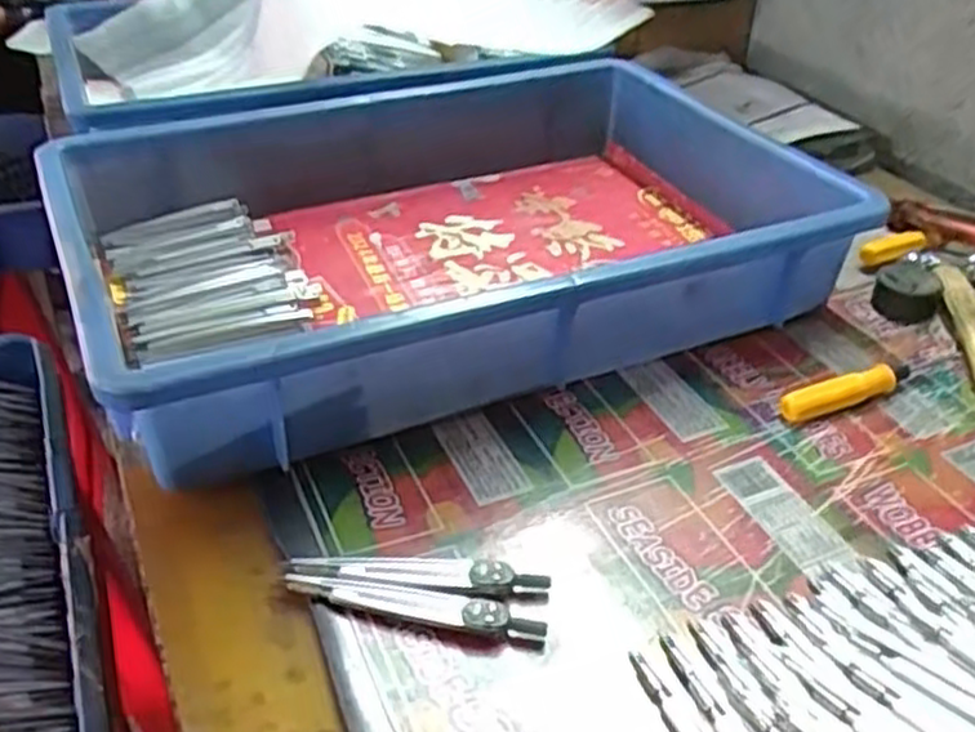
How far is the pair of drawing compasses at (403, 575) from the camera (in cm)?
38.0
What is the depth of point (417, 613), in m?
0.364
